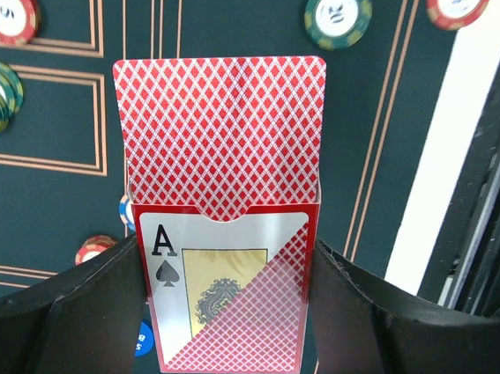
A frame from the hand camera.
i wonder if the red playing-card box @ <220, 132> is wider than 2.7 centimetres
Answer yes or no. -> Yes
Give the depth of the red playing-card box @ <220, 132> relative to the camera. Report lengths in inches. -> 4.3 inches.
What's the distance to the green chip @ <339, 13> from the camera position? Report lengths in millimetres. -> 222 millimetres.
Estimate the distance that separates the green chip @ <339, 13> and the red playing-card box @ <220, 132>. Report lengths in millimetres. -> Looks like 166 millimetres.
